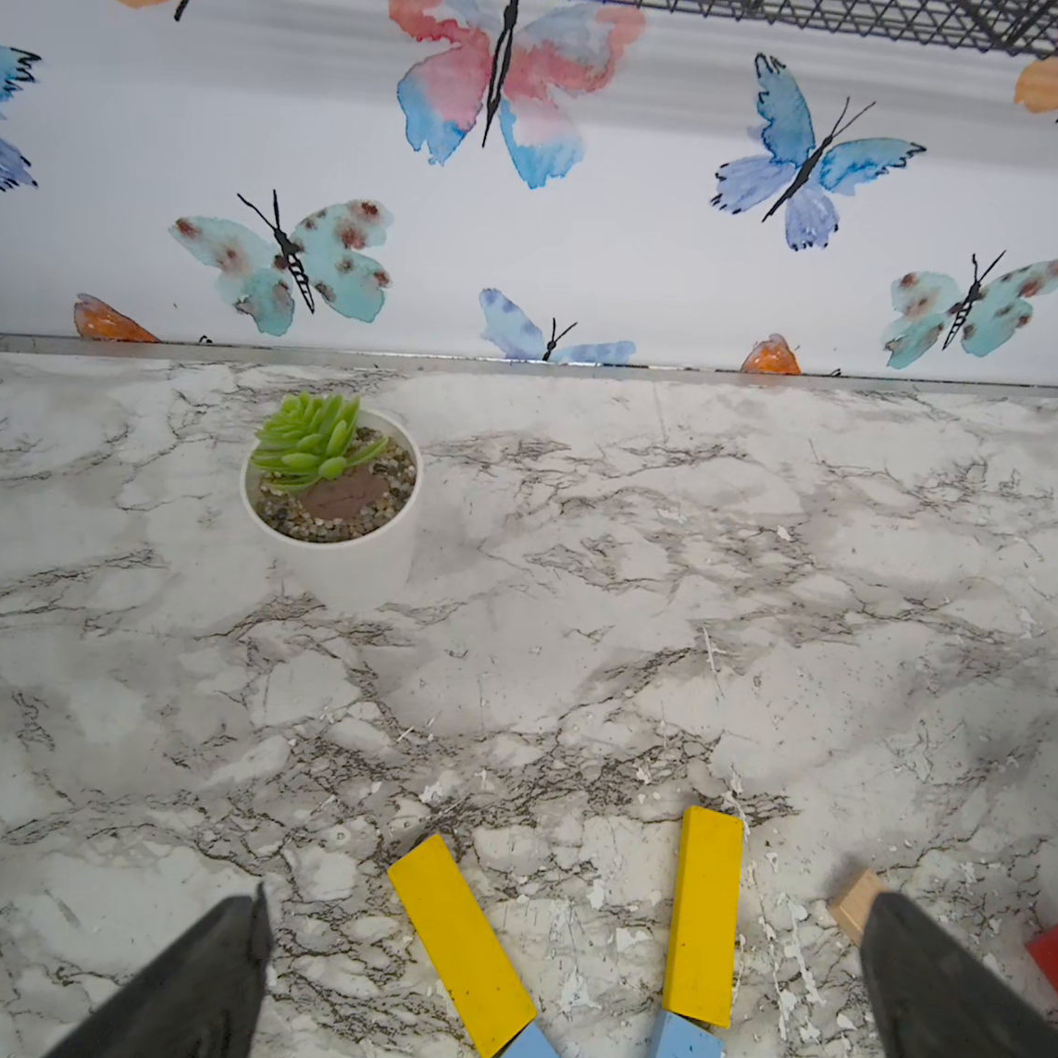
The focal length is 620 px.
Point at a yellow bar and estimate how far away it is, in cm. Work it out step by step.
Location: (497, 1008)
Opposite edges: (433, 963), (493, 930)
Apparent size = √((493 - 433)² + (963 - 930)²) = 68 px
Real size ≈ 3.1 cm
Depth = focal length · real size / apparent size = 620 · 3.1 / 68 = 28.3 cm
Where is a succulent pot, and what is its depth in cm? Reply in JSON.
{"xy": [354, 572], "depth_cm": 33.7}
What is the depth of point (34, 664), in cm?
34.5
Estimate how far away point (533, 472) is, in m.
0.455
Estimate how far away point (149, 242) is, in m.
0.437
